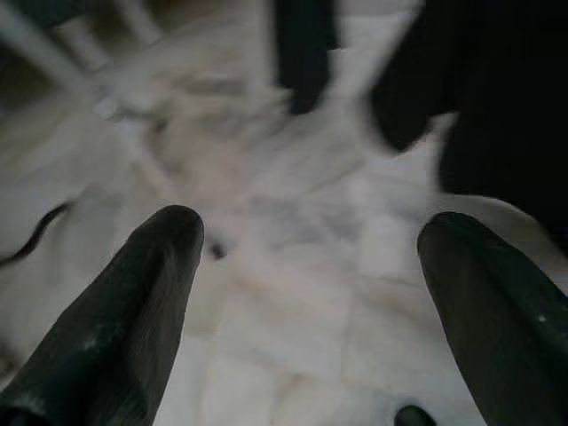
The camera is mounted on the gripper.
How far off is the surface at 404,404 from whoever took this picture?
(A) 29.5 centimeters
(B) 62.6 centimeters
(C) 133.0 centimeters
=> (B) 62.6 centimeters
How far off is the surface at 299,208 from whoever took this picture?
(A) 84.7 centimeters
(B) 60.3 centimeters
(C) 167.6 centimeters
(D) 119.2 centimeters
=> (A) 84.7 centimeters
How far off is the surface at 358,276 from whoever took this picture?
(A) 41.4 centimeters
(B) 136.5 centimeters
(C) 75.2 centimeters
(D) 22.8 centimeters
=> (C) 75.2 centimeters
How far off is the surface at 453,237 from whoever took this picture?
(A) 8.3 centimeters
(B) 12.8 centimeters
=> (A) 8.3 centimeters
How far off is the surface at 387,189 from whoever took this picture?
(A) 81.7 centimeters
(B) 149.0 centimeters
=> (A) 81.7 centimeters
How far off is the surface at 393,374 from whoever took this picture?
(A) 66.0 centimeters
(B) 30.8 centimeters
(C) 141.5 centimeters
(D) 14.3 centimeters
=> (A) 66.0 centimeters
